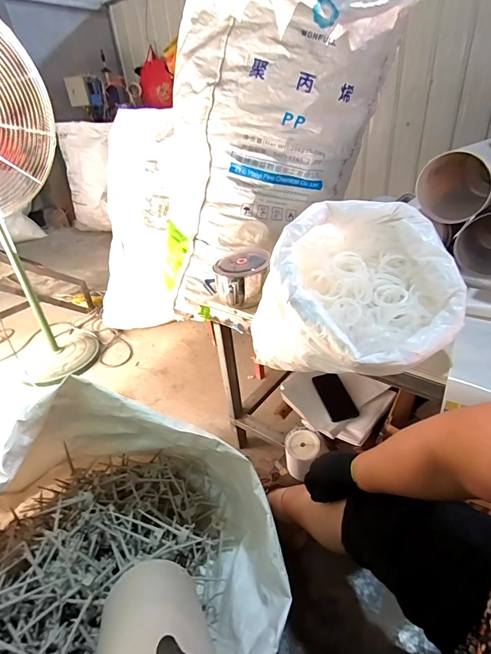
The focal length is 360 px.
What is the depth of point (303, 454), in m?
0.967
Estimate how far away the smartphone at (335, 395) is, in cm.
97.8
